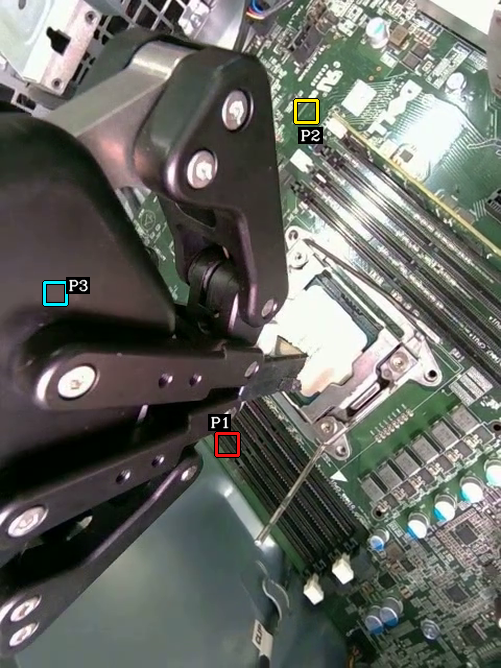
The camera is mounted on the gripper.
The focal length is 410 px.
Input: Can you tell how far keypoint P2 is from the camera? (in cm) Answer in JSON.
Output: {"result_cm": 20.6}
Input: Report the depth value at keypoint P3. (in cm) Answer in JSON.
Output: {"result_cm": 6.1}
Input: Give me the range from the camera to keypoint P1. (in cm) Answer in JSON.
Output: {"result_cm": 23.0}
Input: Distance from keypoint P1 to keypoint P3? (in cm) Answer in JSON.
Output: {"result_cm": 18.2}
